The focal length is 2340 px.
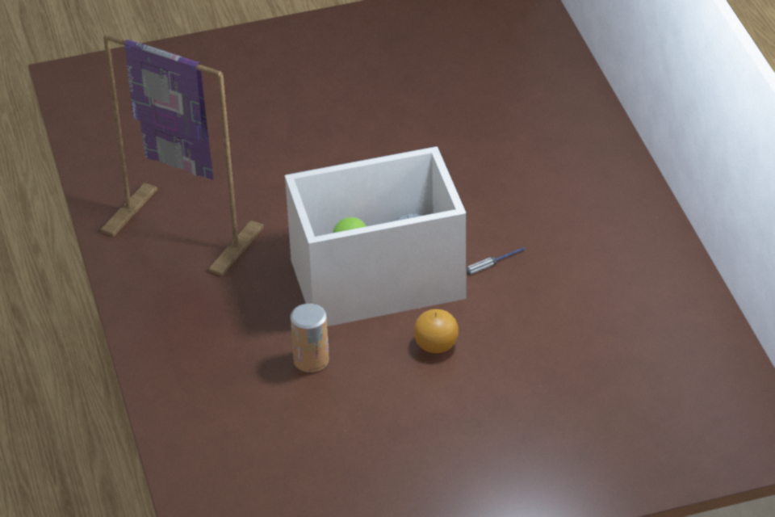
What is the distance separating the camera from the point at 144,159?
4.842m

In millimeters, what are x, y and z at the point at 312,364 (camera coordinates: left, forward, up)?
(139, 4355, -197)

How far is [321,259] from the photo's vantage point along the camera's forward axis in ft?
14.260

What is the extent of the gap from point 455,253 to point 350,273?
0.204 m

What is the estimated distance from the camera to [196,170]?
455.4 cm

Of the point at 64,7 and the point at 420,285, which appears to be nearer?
the point at 420,285

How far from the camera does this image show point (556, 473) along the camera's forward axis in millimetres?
4172

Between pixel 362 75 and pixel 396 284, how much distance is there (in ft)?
2.435

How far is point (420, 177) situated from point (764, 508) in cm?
93.4

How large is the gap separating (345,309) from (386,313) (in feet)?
0.275

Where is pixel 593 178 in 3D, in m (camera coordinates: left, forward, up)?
(-0.419, 4.762, 0.163)

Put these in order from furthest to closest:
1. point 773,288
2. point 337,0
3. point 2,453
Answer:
point 337,0
point 2,453
point 773,288

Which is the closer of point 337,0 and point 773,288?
point 773,288

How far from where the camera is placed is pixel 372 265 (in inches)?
172.79

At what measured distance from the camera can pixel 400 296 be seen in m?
4.462

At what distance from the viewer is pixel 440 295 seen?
448.6 centimetres

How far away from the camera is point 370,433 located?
4.256 meters
